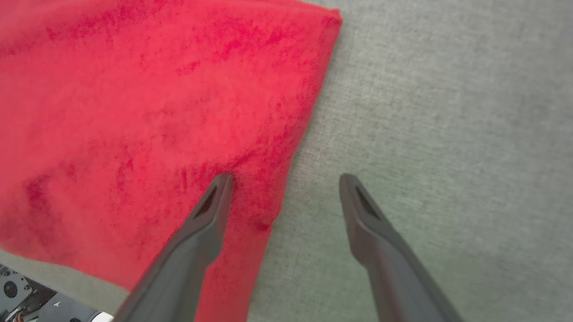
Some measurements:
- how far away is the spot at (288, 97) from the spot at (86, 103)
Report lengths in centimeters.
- It comes to 10.4cm.
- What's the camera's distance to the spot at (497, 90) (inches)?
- 4.8in.
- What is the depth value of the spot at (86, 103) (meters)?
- Approximately 0.135m.
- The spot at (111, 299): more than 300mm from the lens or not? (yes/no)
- no
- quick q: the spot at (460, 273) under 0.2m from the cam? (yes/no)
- yes
